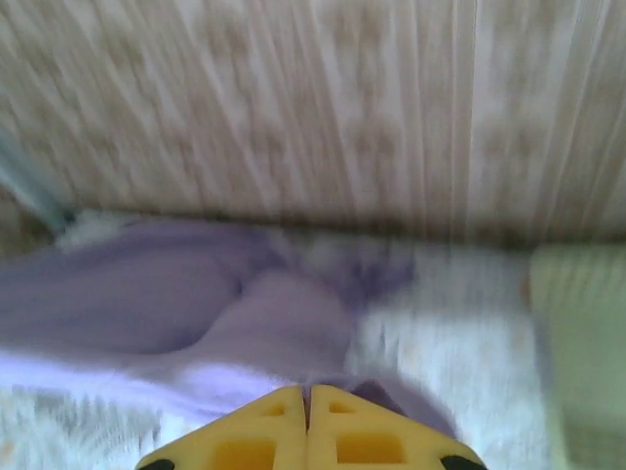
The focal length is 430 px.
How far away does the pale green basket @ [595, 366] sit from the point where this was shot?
about 0.430 metres

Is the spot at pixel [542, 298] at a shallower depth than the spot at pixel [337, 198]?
yes

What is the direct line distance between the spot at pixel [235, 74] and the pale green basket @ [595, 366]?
about 0.483 metres

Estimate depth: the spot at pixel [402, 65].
about 0.412 metres

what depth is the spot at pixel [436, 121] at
about 0.448 metres

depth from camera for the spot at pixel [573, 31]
about 0.348 metres

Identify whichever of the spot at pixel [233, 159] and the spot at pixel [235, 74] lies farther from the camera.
the spot at pixel [233, 159]

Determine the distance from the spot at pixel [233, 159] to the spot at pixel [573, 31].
about 0.399 metres

